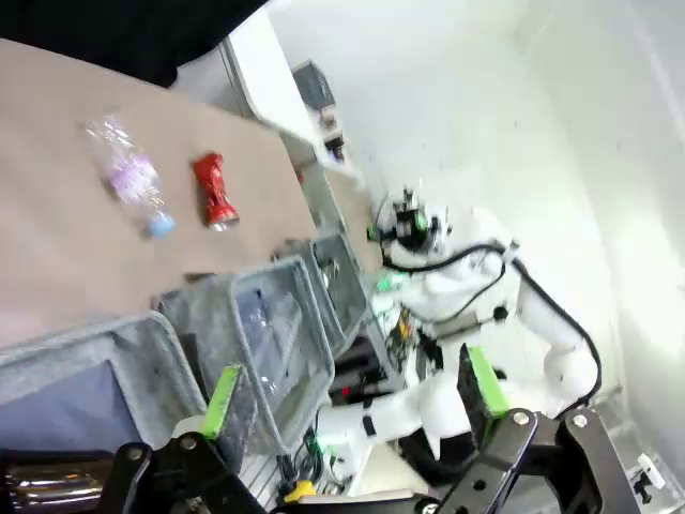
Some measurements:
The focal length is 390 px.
[request] Does the spot at pixel (189, 79) fall at a range of less than 3 feet from the camera? Yes or no?
[reply] no
[request] So how far away from us is the spot at pixel (203, 321) in this picture?
[reply] The spot at pixel (203, 321) is at a depth of 1.3 feet.
[request] camera to the spot at pixel (539, 47) distance pls
[reply] The camera is separated from the spot at pixel (539, 47) by 9.1 feet.
[request] ok so the spot at pixel (654, 324) and the spot at pixel (250, 73), which one is further away from the camera in this shot
[reply] Of the spot at pixel (654, 324) and the spot at pixel (250, 73), the camera is farther from the spot at pixel (654, 324).
[request] Tell me how far into the scene the spot at pixel (423, 108) sits, measured from the camera.
[reply] In this image, the depth of the spot at pixel (423, 108) is roughly 10.8 feet.
[request] Camera distance of the spot at pixel (630, 328)?
[reply] The spot at pixel (630, 328) has a depth from the camera of 9.3 feet.
[request] How far is the spot at pixel (250, 73) to the spot at pixel (203, 321)?
[reply] Measured in 3D, the distance from the spot at pixel (250, 73) to the spot at pixel (203, 321) is 3.1 feet.
